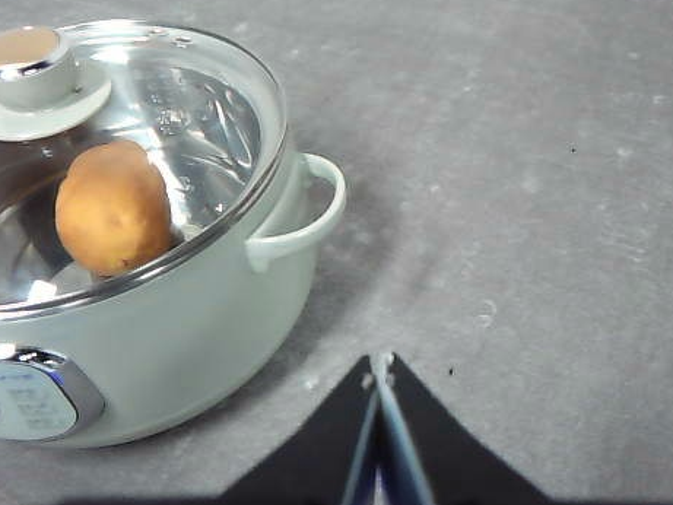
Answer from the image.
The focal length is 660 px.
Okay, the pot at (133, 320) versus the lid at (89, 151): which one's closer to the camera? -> the pot
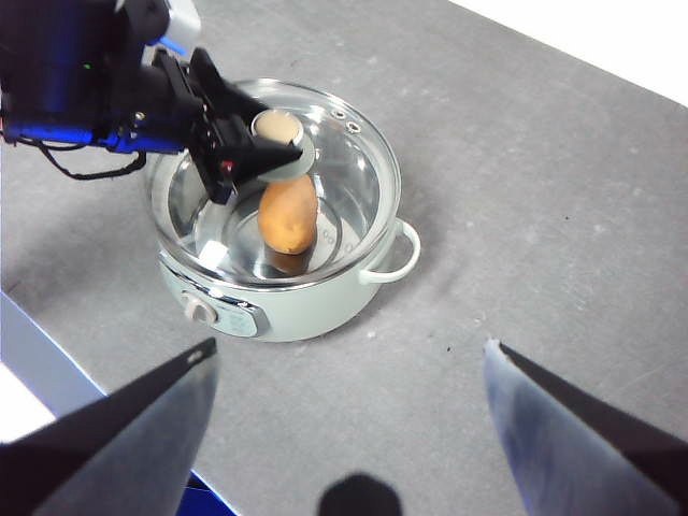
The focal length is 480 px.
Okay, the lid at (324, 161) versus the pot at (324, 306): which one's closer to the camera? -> the pot
